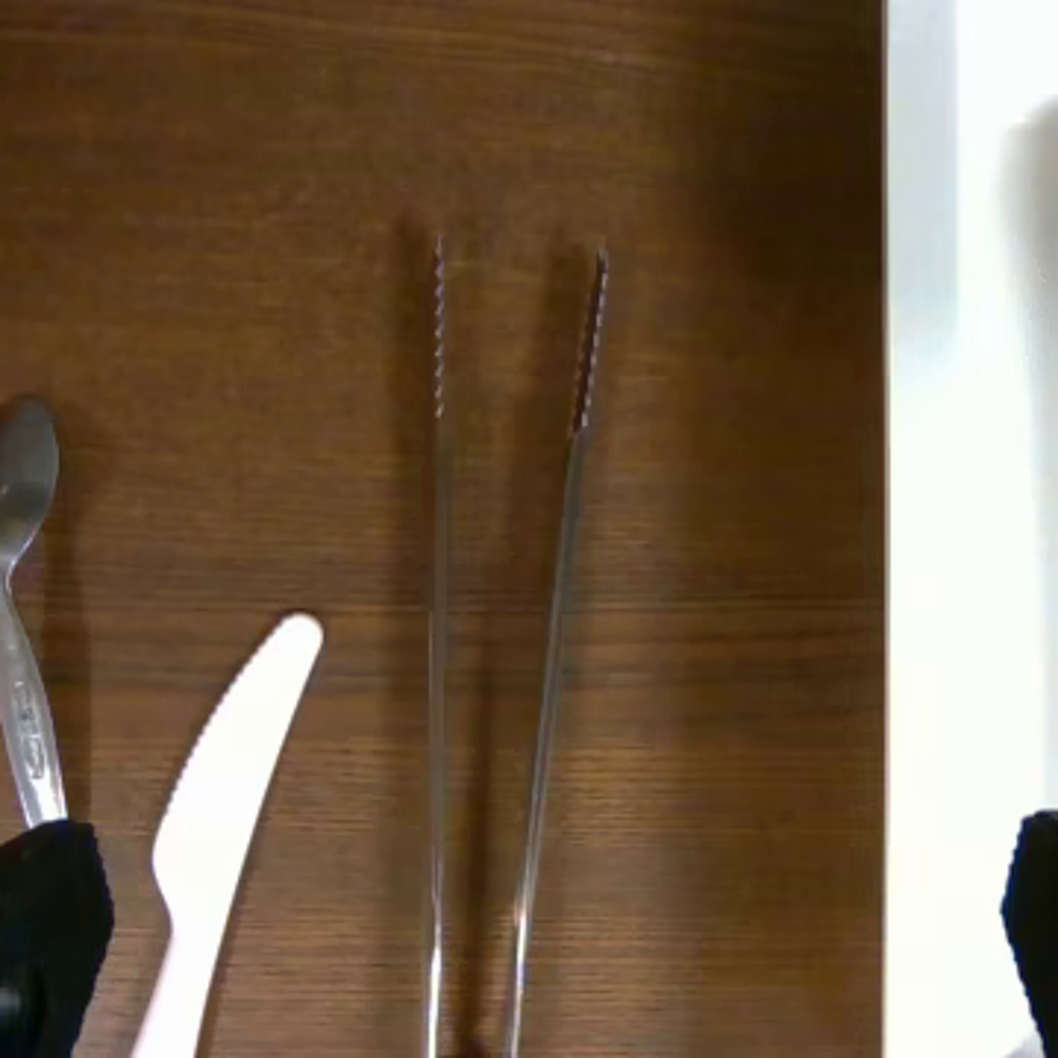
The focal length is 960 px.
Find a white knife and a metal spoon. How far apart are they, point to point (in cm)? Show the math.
White knife: pixel (213, 812), depth ≈ 23.8 cm
Metal spoon: pixel (4, 498), depth ≈ 23.4 cm
Offset in the image plane ≈ 9.3 cm
Depth offset = 23.8 - 23.4 = 0.4 cm
Straight-line distance = √(offset in the image plane² + depth offset²) = √(9.3² + 0.4²) = 9.3 cm
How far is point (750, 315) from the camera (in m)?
0.252
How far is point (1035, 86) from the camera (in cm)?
24.4
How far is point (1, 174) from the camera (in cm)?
23.6
